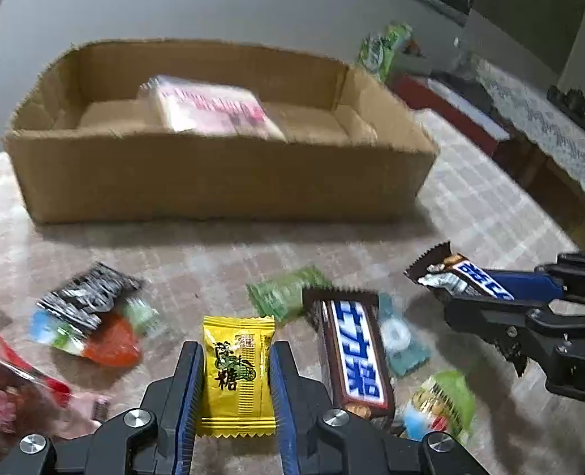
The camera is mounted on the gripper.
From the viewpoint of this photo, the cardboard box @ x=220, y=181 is eighteen centimetres away.
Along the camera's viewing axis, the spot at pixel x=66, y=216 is seventeen centimetres out.
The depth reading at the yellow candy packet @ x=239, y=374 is eleven centimetres.
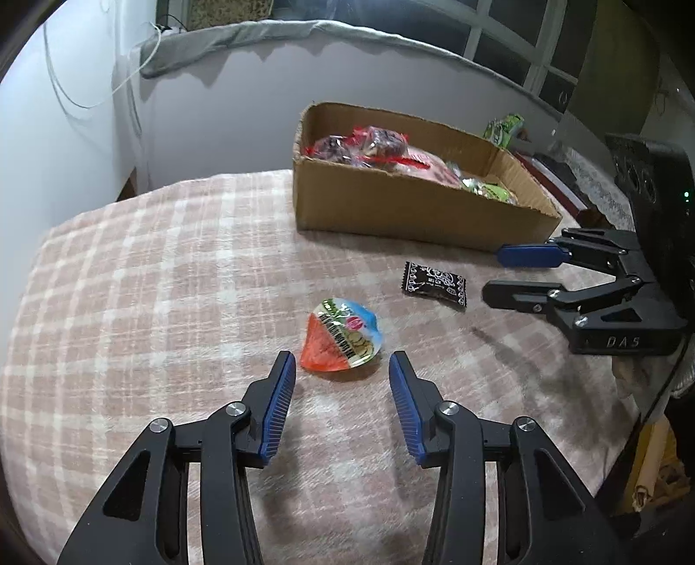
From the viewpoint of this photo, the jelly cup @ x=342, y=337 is fourteen centimetres away.
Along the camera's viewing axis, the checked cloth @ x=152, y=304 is fifteen centimetres out.
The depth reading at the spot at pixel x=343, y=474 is eleven centimetres.
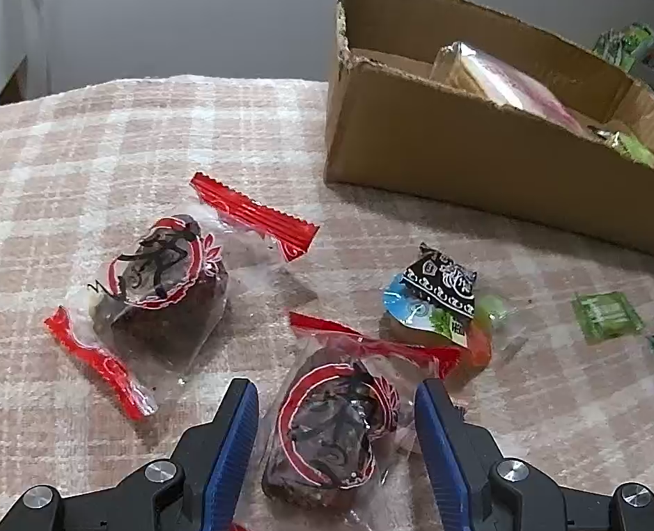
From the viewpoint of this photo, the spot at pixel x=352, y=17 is twenty-seven centimetres away.
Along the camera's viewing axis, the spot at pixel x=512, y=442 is thirteen centimetres out.
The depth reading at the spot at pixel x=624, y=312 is eighteen centimetres.
